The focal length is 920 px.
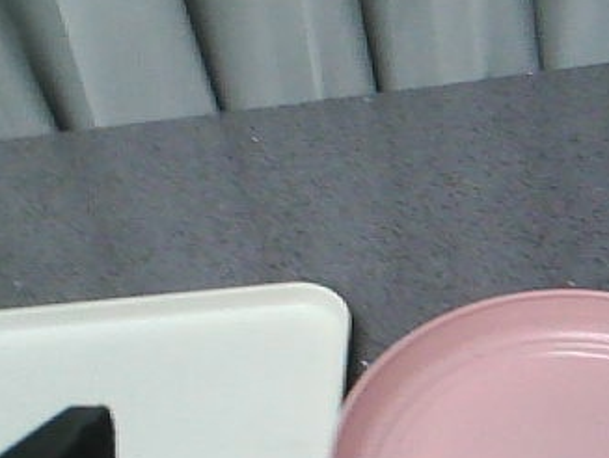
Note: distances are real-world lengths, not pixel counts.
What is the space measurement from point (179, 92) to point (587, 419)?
1.459ft

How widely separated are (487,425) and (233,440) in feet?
0.39

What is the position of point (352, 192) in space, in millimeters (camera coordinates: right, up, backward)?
(32, 24, -605)

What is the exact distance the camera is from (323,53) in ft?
2.32

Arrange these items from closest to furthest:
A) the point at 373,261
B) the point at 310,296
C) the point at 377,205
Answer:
1. the point at 310,296
2. the point at 373,261
3. the point at 377,205

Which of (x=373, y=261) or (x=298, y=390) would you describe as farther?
(x=373, y=261)

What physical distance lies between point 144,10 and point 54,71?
10.1cm

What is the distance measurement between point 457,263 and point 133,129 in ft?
1.08

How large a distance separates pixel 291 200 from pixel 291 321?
13.8cm

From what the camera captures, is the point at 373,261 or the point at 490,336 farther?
the point at 373,261

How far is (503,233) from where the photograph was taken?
0.53 meters

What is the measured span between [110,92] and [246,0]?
0.13 meters

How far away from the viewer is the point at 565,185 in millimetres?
565

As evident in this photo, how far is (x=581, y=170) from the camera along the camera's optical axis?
1.886 feet

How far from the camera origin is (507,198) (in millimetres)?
563

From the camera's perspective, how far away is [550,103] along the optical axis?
0.65 m

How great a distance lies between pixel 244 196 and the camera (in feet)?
2.06

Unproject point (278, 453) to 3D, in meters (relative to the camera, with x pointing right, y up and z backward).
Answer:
(-0.012, -0.102, -0.420)

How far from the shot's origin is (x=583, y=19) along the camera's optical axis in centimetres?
68.5

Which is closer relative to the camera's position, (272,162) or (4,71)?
(272,162)

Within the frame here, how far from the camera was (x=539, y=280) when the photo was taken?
19.33 inches

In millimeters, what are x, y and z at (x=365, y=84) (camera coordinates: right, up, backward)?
(48, 113, -720)

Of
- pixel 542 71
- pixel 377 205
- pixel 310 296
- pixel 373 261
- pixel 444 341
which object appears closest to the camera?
pixel 444 341
